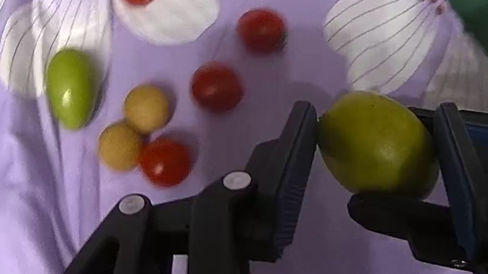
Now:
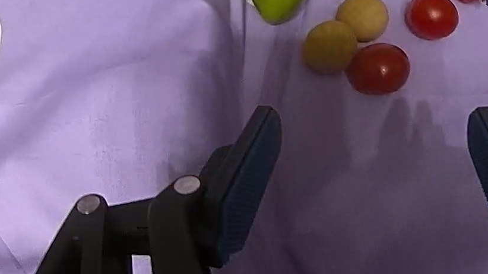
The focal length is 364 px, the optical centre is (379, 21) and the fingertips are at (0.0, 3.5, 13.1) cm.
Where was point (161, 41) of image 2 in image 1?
out of view
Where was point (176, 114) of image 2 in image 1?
[20, 243]
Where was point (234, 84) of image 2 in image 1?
[57, 201]
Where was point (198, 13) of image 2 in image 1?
[11, 147]
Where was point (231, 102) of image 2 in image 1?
[57, 220]
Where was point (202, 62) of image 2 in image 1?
[22, 194]
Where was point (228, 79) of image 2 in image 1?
[48, 200]
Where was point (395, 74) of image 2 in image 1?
[177, 166]
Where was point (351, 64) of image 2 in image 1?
[142, 160]
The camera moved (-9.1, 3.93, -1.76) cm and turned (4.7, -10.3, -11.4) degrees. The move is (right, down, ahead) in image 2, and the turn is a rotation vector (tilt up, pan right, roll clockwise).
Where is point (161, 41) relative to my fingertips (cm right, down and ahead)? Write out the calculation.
In image 1: out of view, so can't triangulate
Depth by eye ≈ 13.5 cm
Right of the camera ≈ -9.3 cm
Down from the camera ≈ 0.9 cm
Offset = (right, down, depth) − fingertips = (-9.3, 0.9, 13.5) − (0.0, 3.5, 13.1) = (-9.3, -2.6, 0.4) cm
Would the fingertips close on that exact spot? no
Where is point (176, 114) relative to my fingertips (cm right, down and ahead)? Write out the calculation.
In image 1: (20, 243)
Lens distortion: too large to triangulate
Depth by eye ≈ 11.5 cm
Right of the camera ≈ -7.4 cm
Down from the camera ≈ 3.4 cm
Offset = (right, down, depth) − fingertips = (-7.4, 3.4, 11.5) − (0.0, 3.5, 13.1) = (-7.4, -0.1, -1.6) cm
Would the fingertips close on that exact spot? no
